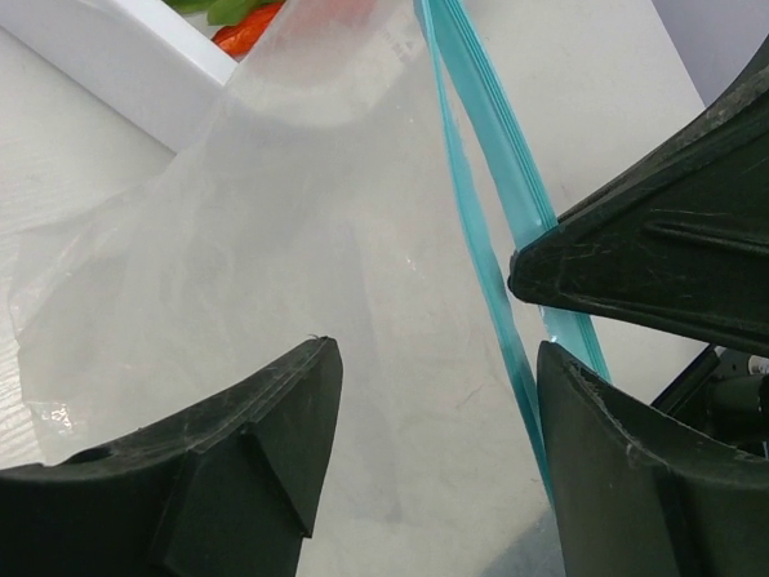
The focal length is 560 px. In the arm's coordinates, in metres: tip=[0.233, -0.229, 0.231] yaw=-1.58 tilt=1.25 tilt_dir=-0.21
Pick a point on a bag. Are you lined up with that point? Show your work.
Bag: pixel (288, 239)
Going straight down, the gripper lands at: (254, 412)
Gap right in the picture ≈ 0.008 m
Gap up in the picture ≈ 0.111 m
Picture right, in the arm's axes = (cos(yaw), sin(yaw)) = (cos(-1.58), sin(-1.58)) = (-0.009, -1.000)
Picture up, in the arm's axes = (-sin(yaw), cos(yaw)) = (1.000, -0.009)
Move = gap right * picture right + gap up * picture up = 0.008 * (-0.009, -1.000) + 0.111 * (1.000, -0.009) = (0.111, -0.009) m
Goal = tip + move = (0.233, -0.229) + (0.111, -0.009) = (0.344, -0.238) m
Length of the move = sqrt(0.111^2 + (-0.009)^2) = 0.111 m
Lined up (within 0.02 m)? 0.111 >= 0.02, so no
